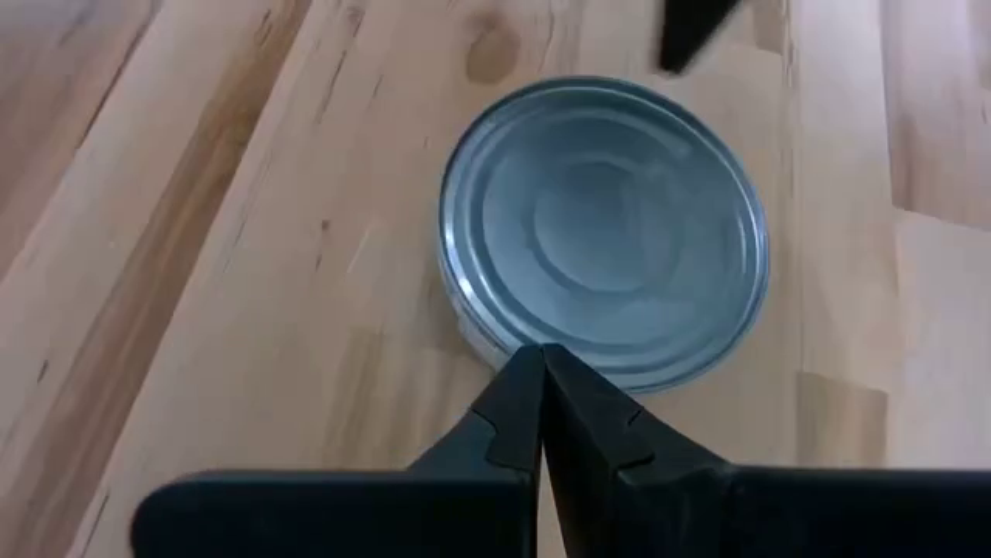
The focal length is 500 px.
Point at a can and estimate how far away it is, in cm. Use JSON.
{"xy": [604, 230], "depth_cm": 13.1}
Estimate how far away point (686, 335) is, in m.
0.127
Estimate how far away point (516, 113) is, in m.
0.128
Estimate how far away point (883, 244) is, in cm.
17.6
